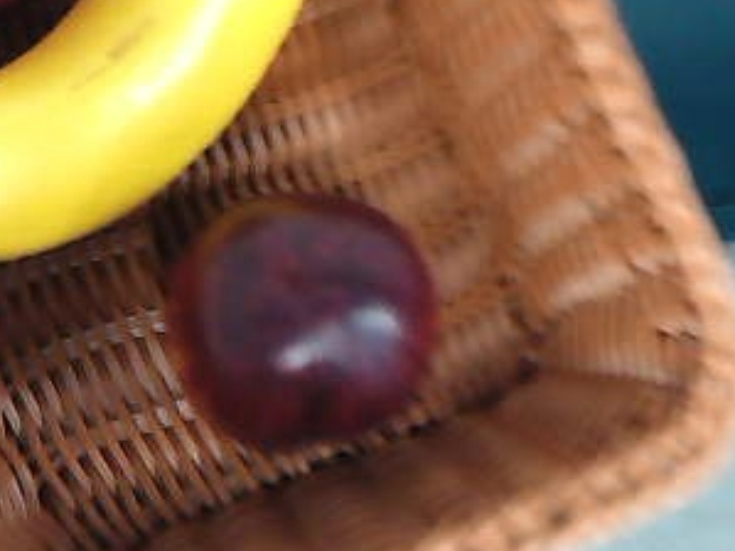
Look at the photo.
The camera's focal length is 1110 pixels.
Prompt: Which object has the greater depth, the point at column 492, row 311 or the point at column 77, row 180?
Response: That would be the point at column 492, row 311.

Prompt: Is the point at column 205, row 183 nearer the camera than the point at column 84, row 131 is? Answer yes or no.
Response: no

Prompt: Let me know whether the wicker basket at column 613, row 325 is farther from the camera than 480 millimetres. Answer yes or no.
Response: no

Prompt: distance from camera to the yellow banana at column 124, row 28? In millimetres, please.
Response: Estimated at 259 millimetres.

